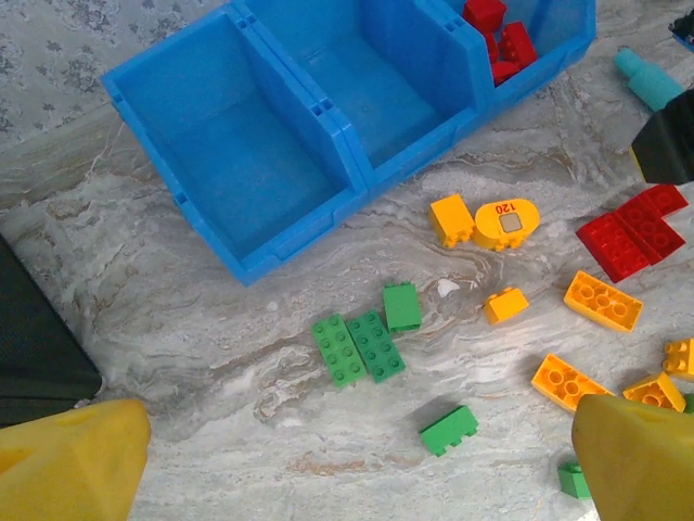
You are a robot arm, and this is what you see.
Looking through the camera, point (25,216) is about 0.502 m away.
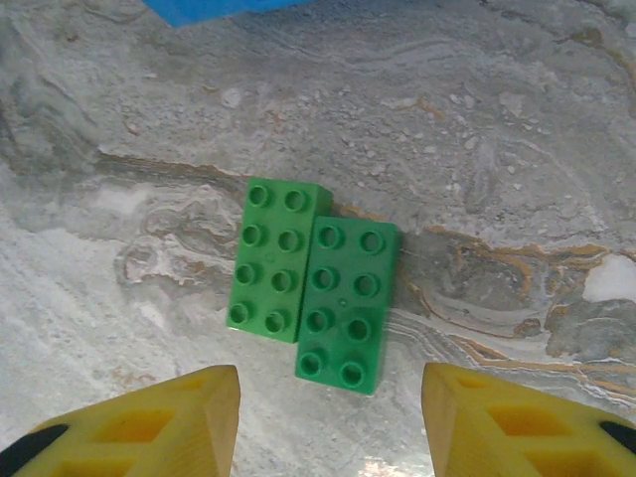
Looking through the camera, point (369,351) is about 0.143 m away.
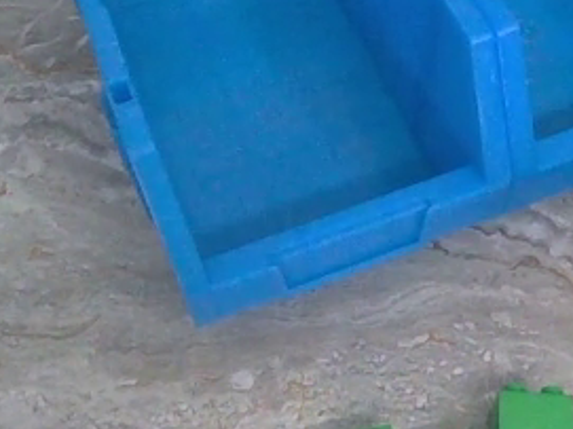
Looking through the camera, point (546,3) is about 0.483 m away.
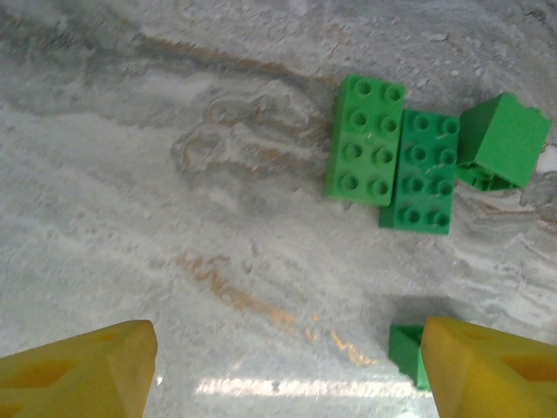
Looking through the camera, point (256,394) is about 0.184 m away.
